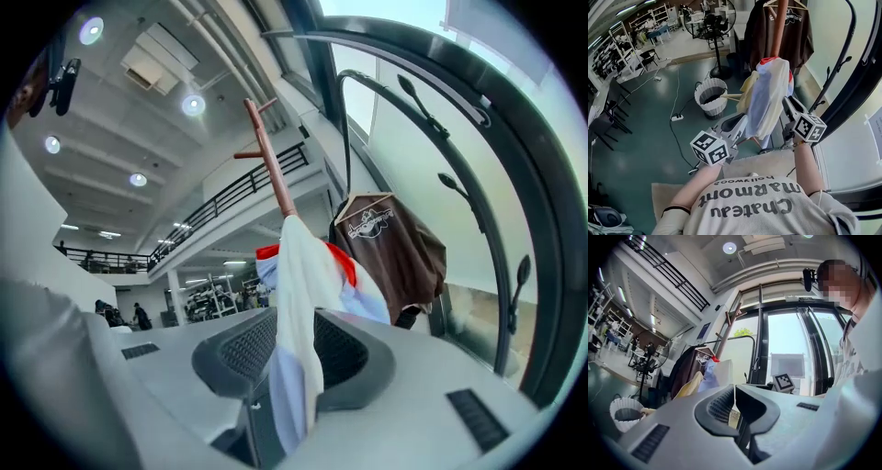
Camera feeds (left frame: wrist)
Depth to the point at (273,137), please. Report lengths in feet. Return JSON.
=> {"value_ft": 10.5}
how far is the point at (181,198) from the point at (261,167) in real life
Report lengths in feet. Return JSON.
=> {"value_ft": 11.4}
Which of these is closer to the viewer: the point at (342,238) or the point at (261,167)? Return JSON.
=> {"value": "point at (342,238)"}
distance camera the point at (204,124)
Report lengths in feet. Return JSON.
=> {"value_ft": 10.0}
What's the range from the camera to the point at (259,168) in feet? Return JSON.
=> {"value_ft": 10.0}
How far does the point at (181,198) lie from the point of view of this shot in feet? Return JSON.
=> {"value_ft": 13.5}
